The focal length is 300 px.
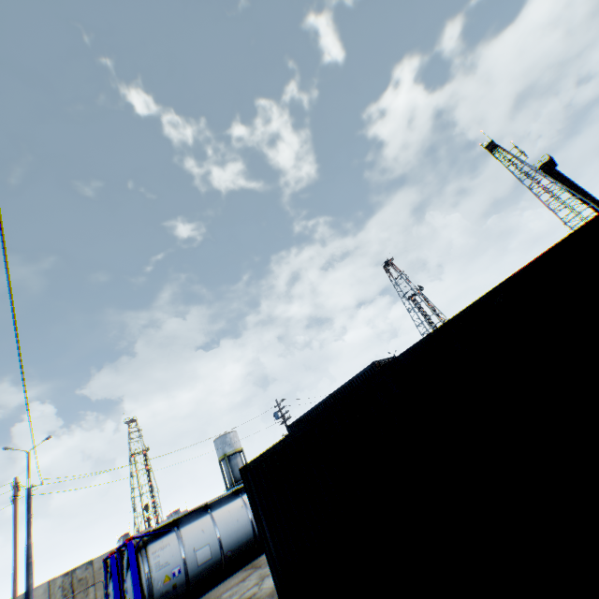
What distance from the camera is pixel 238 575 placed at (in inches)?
477

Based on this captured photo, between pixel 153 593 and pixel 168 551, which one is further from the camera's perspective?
pixel 168 551

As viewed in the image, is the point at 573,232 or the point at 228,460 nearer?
the point at 573,232

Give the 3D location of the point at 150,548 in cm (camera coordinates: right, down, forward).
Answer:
(-592, 988, 1187)

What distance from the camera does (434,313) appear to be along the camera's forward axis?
67250mm

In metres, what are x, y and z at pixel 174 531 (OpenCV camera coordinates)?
(-5.28, 9.79, 12.66)

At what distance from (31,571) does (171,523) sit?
851cm

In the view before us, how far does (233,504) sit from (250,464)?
8789 mm

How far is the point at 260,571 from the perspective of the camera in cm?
1087

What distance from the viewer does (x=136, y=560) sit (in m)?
11.5

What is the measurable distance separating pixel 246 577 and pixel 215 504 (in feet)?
12.4

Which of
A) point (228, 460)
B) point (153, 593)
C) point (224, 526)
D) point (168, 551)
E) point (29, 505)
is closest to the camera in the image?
point (153, 593)

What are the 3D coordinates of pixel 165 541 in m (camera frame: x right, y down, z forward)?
(-5.48, 9.88, 12.23)

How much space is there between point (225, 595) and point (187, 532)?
135 inches

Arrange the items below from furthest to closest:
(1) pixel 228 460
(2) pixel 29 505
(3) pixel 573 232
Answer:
(1) pixel 228 460 → (2) pixel 29 505 → (3) pixel 573 232

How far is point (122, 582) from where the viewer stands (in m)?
12.7

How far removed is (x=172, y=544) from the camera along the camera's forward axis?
12.2 metres

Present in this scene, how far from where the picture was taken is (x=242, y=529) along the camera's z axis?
13742 mm

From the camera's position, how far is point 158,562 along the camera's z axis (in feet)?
38.2

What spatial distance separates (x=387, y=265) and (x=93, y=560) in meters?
73.2

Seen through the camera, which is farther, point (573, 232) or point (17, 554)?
point (17, 554)

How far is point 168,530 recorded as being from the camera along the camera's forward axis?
12641 millimetres

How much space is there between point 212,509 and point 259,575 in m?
4.32
